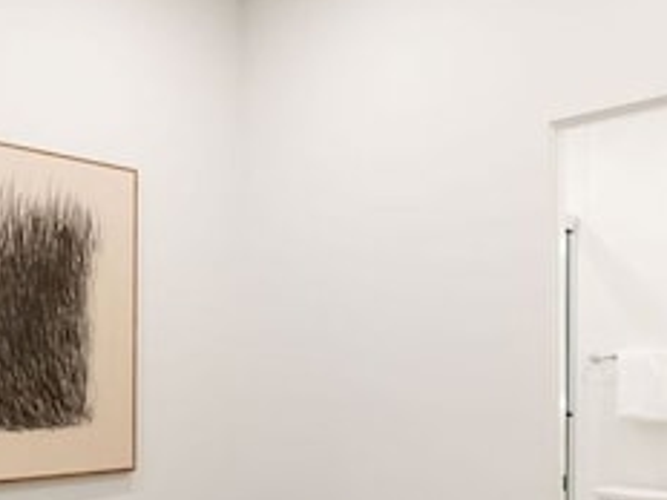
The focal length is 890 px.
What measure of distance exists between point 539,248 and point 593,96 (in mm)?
512

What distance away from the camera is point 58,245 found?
130 inches

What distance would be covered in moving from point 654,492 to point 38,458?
2838 mm

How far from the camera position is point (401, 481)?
347 centimetres

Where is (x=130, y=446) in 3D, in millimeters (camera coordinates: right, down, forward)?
(-833, 805, 3497)

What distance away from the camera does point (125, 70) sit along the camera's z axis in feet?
12.2

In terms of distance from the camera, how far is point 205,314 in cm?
393

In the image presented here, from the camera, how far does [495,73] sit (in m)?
3.38

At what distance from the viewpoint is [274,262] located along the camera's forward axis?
4.01 m

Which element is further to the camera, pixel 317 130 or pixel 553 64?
pixel 317 130

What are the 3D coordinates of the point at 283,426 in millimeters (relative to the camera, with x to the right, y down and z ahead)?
(-233, 789, 3890)

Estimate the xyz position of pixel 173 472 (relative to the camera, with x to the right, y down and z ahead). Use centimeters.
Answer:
(-69, 96, 371)

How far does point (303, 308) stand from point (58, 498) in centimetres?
131

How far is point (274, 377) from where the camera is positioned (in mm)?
3944

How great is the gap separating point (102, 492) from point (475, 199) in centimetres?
183

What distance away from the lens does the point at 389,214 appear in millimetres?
3620

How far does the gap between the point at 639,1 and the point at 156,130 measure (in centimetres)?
186

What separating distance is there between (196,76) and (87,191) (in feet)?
2.80

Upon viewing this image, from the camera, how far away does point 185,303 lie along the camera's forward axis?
3.85m
